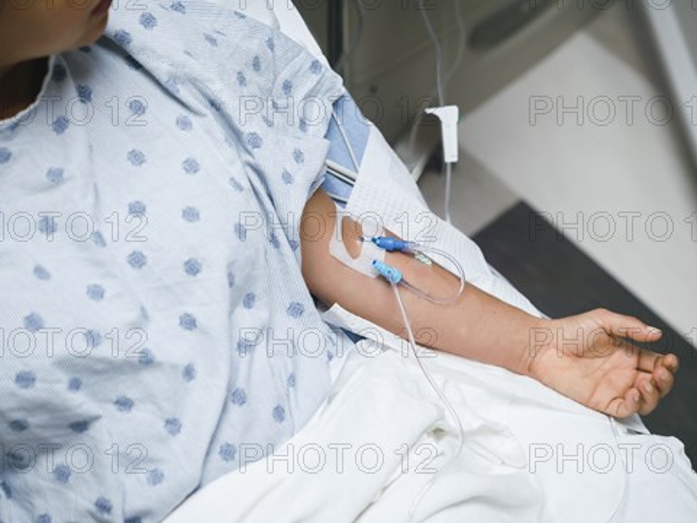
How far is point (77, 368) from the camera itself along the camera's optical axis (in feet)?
3.32

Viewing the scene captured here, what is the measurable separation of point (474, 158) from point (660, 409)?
2.19ft

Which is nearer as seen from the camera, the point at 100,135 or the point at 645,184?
the point at 100,135

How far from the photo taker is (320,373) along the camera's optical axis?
3.74 feet

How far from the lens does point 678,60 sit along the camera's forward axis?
200 cm

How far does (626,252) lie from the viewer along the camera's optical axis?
193 cm

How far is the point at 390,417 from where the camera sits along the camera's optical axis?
3.56 feet

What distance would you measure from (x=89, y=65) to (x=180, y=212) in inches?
8.2

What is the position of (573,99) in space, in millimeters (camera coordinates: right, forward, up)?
(510, 2181, 368)

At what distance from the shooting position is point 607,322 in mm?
1196

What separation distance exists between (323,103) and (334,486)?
0.53m

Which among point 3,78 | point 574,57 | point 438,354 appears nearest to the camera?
point 3,78

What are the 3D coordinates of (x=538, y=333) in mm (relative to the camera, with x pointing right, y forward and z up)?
(241, 1219, -92)

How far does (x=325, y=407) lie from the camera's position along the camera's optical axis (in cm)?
112

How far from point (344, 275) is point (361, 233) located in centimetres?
6

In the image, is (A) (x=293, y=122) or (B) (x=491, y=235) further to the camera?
(B) (x=491, y=235)

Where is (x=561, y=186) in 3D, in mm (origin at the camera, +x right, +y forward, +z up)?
(452, 2038, 160)

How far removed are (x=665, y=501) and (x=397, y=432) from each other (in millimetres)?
316

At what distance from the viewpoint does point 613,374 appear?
118cm

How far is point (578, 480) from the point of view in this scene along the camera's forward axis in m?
1.11

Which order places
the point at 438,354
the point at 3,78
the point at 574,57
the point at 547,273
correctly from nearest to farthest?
1. the point at 3,78
2. the point at 438,354
3. the point at 547,273
4. the point at 574,57

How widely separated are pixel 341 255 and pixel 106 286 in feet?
1.03

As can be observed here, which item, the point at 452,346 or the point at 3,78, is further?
the point at 452,346
